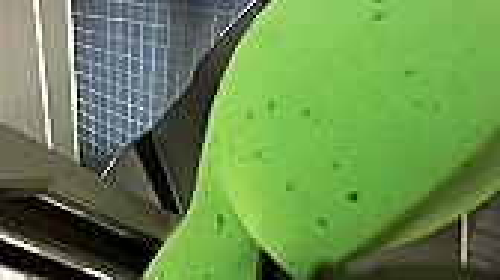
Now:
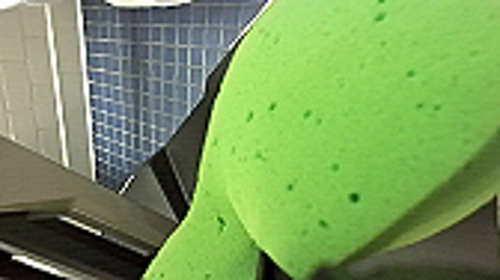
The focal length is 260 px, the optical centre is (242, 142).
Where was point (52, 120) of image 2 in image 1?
[35, 96]
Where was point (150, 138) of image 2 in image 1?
[136, 120]
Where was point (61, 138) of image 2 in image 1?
[44, 116]
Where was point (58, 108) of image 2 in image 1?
[42, 84]
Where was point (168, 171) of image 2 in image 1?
[153, 156]
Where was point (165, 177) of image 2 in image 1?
[150, 162]
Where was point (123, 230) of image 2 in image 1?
[104, 212]
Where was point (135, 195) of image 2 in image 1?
[118, 178]
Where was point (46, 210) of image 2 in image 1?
[23, 187]
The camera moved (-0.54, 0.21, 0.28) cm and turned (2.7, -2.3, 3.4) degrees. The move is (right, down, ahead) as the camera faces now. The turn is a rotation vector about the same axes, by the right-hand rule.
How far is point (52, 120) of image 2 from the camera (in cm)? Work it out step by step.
Same point in image 1: (35, 96)
Lens distortion: small
With the camera's turn undone = (35, 96) rotated by (-2.7, 2.3, -3.4) degrees = (51, 121)
Disparity in x = 51 - 52 = -1 px, too small to triangulate
Depth ≈ 95.5 cm
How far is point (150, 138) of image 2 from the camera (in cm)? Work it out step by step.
Same point in image 1: (136, 120)
Lens distortion: small
With the camera's turn undone = (136, 120) rotated by (-2.7, 2.3, -3.4) degrees = (147, 138)
Disparity in x = 147 - 150 = -3 px, too small to triangulate
Depth ≈ 88.2 cm
